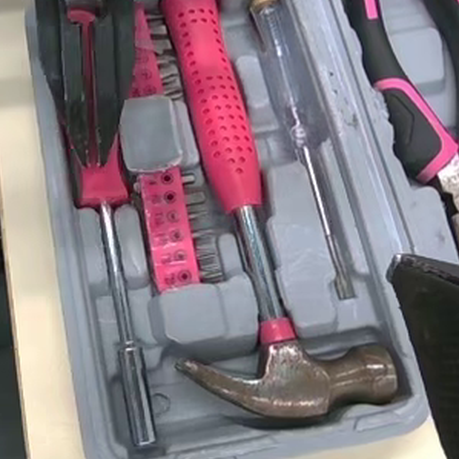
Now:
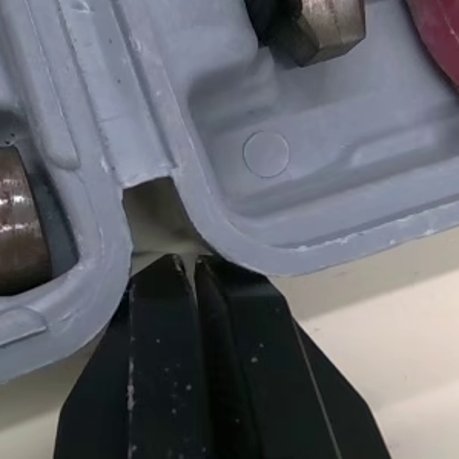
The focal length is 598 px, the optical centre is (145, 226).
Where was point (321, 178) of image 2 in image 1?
out of view
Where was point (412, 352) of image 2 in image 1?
out of view
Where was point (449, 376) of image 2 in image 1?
out of view
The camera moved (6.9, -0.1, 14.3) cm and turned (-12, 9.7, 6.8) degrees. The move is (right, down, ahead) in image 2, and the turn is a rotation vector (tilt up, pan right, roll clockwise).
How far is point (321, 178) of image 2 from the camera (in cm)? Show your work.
In image 1: out of view, so can't triangulate
Estimated depth ≈ 9.9 cm
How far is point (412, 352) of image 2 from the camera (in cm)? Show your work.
In image 1: out of view, so can't triangulate
Estimated depth ≈ 10.8 cm
